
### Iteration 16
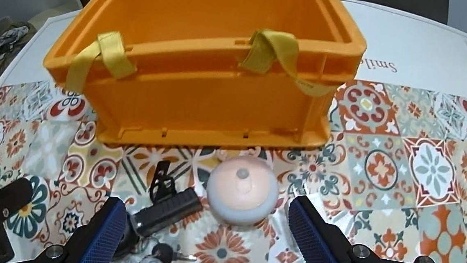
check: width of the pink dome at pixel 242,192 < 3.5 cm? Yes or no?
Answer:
No.

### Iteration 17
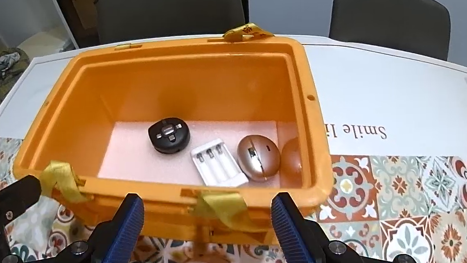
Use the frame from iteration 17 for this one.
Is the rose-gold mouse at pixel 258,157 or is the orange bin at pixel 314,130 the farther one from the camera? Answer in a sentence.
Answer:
In terms of distance to the camera, between the rose-gold mouse at pixel 258,157 and the orange bin at pixel 314,130 the larger belongs to the rose-gold mouse.
